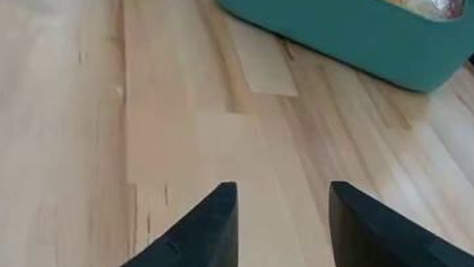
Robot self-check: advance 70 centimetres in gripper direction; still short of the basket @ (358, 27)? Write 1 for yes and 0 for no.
0

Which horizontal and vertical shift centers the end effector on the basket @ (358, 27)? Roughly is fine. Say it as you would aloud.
eight centimetres to the right / zero centimetres up

